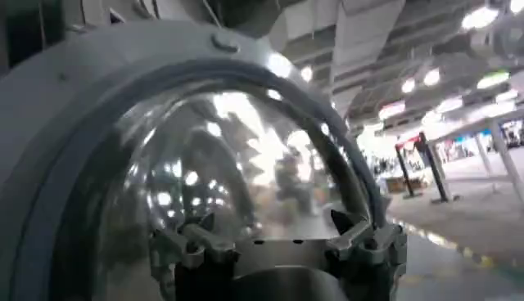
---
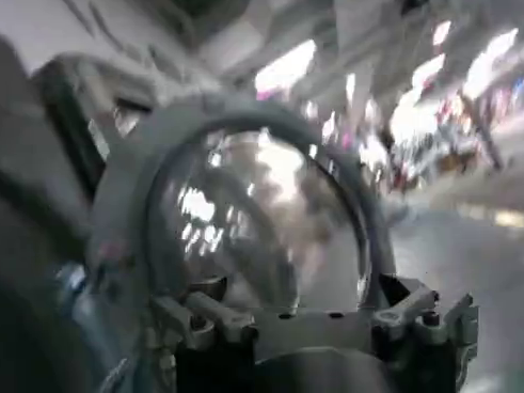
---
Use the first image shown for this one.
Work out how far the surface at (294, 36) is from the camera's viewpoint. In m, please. That's 5.71 m.
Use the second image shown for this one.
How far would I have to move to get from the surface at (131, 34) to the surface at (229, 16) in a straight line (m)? It's about 2.07 m.
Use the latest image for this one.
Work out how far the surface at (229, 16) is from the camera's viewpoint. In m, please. It's about 5.04 m away.
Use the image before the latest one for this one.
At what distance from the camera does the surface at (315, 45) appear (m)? About 5.85 m.
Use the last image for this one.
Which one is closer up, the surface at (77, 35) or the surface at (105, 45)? The surface at (77, 35), by the look of it.
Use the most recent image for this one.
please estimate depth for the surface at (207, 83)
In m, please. 5.24 m from the camera.
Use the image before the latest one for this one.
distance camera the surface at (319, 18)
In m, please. 5.25 m from the camera.
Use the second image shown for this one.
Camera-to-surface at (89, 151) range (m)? Close to 0.66 m.
